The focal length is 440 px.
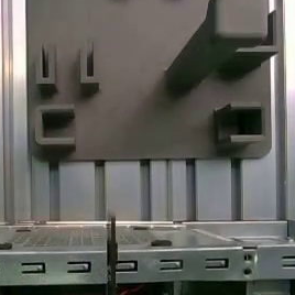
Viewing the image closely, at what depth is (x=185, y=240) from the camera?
0.248m

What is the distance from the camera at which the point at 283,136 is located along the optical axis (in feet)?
1.310

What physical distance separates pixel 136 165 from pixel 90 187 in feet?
0.141

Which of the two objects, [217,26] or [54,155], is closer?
[217,26]

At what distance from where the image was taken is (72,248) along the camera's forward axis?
0.702 feet

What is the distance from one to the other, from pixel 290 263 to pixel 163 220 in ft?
0.549

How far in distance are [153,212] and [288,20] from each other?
205mm

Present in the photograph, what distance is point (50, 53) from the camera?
354mm

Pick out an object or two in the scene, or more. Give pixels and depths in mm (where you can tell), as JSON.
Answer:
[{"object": "stick", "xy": [112, 290]}, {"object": "holder plate", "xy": [150, 68], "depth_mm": 384}, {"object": "case wall", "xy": [195, 253], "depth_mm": 210}]

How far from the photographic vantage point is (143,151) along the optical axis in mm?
377

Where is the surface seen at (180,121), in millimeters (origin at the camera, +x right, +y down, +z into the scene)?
(27, -21, 384)

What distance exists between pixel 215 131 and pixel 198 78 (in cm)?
4.9

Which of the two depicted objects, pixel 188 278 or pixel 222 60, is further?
pixel 222 60

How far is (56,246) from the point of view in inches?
8.77

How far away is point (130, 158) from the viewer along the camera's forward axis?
1.229 ft

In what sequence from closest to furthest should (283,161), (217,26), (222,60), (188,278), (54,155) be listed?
(188,278) → (217,26) → (222,60) → (54,155) → (283,161)

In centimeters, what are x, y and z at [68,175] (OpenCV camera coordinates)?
(-6.7, 2.4, 36.8)

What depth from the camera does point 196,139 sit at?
1.261 ft
